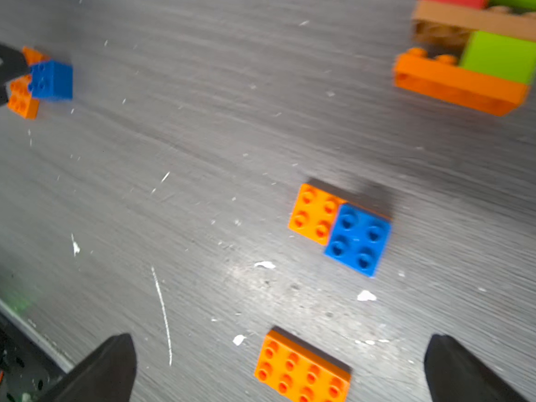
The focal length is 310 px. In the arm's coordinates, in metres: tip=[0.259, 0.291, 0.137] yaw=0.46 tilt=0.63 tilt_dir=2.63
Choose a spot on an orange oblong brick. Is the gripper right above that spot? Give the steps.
Orange oblong brick: at (436, 78)
Spot straight below the gripper: (351, 272)
Offset right in the picture ≈ 0.047 m
Offset up in the picture ≈ 0.102 m
Picture right, in the arm's axes = (cos(yaw), sin(yaw)) = (cos(0.46), sin(0.46)) = (0.896, 0.444)
Picture up, in the arm's axes = (-sin(yaw), cos(yaw)) = (-0.444, 0.896)
Move = offset right · picture right + offset up · picture up = 0.047 · (0.896, 0.444) + 0.102 · (-0.444, 0.896) = (-0.003, 0.112) m
Goal = tip + move = (0.259, 0.291) + (-0.003, 0.112) = (0.256, 0.403) m
Distance to move = √((-0.003)² + 0.112²) = 0.112 m
Lined up (within 0.02 m)? 0.112 ≥ 0.02, so no
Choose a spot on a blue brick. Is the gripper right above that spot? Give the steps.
Blue brick: at (359, 235)
Spot straight below the gripper: (351, 272)
Offset right in the picture ≈ 0.005 m
Offset up in the picture ≈ 0.021 m
Picture right, in the arm's axes = (cos(yaw), sin(yaw)) = (cos(0.46), sin(0.46)) = (0.896, 0.444)
Picture up, in the arm's axes = (-sin(yaw), cos(yaw)) = (-0.444, 0.896)
Move = offset right · picture right + offset up · picture up = 0.005 · (0.896, 0.444) + 0.021 · (-0.444, 0.896) = (-0.005, 0.021) m
Goal = tip + move = (0.259, 0.291) + (-0.005, 0.021) = (0.254, 0.312) m
Distance to move = √((-0.005)² + 0.021²) = 0.022 m
Lined up (within 0.02 m)? 0.022 ≥ 0.02, so no
